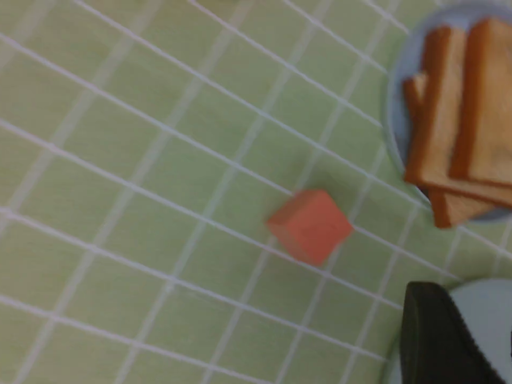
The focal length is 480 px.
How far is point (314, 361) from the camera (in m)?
0.330
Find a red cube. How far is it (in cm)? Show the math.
Location: (311, 226)
Edges: (287, 200), (332, 251)
Apparent size = √((332 - 287)² + (251 - 200)²) = 68 px
Real size ≈ 4.5 cm
Distance from the camera = focal length · real size / apparent size = 480 · 4.5 / 68 = 31.8 cm
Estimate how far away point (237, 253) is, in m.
0.310
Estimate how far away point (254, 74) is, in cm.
32.3
